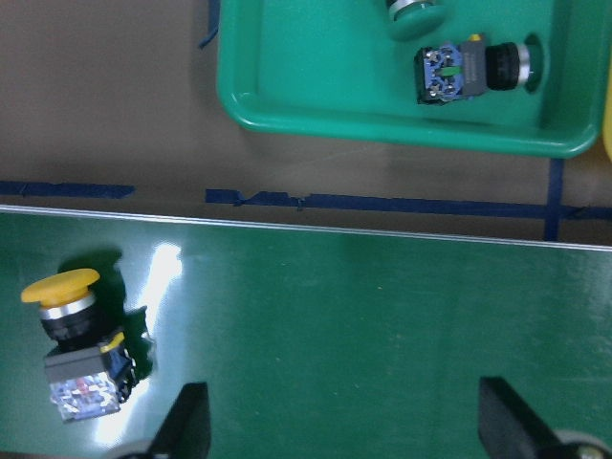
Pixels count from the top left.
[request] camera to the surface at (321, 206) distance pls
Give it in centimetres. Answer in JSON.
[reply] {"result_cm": 31.9}
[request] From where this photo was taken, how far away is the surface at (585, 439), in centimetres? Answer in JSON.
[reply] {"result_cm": 26.6}
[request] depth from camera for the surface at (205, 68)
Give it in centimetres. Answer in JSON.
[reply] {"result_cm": 30.7}
